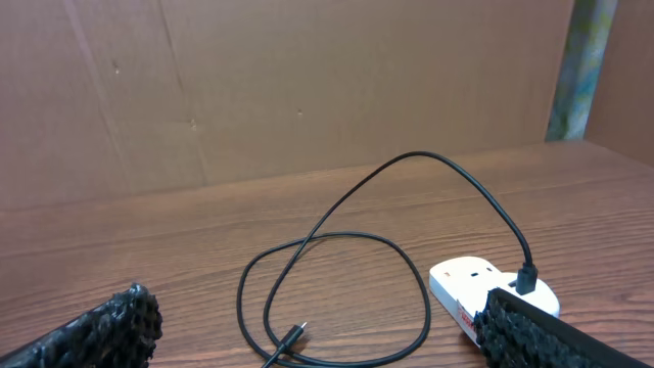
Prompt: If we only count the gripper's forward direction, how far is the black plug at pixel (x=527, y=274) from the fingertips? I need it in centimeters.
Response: Around 12 cm forward.

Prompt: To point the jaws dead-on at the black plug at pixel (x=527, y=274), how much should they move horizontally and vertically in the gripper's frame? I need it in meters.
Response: You'd move 0.15 m right and 0.09 m down.

